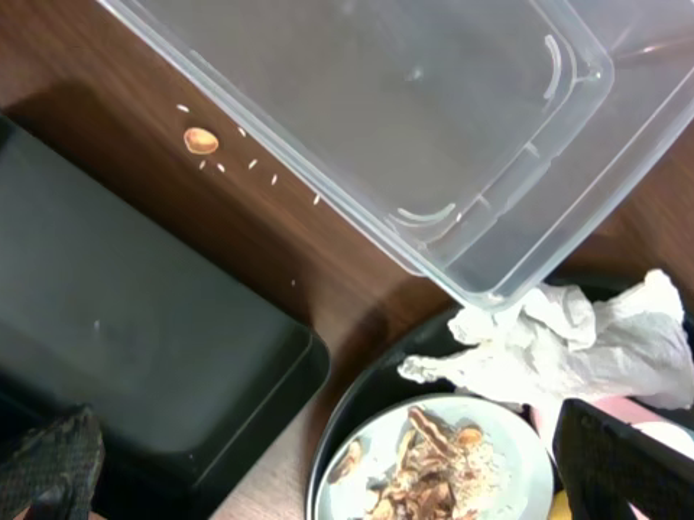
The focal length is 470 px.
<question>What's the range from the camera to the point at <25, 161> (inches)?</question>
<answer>11.1</answer>
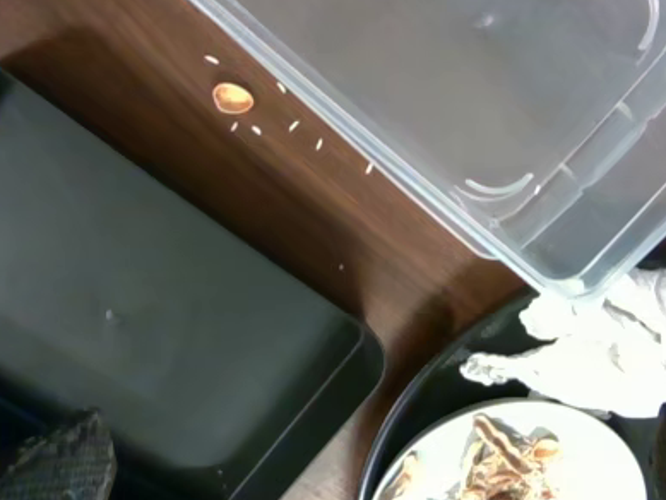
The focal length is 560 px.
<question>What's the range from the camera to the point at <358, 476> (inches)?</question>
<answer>14.3</answer>
